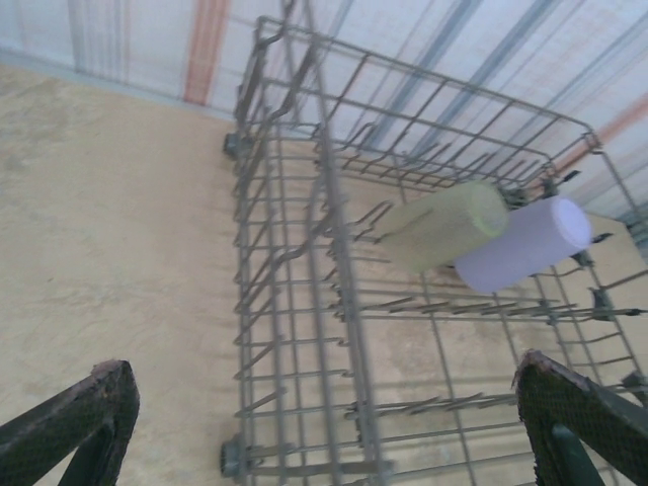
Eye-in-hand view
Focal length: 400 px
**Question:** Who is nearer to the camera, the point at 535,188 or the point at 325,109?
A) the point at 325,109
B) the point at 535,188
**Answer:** A) the point at 325,109

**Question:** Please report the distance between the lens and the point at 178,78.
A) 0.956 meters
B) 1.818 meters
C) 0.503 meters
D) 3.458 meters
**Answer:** C) 0.503 meters

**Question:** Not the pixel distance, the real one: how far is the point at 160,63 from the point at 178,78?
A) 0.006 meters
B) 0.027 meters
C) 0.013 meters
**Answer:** B) 0.027 meters

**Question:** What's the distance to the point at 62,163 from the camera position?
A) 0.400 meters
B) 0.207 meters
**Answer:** A) 0.400 meters

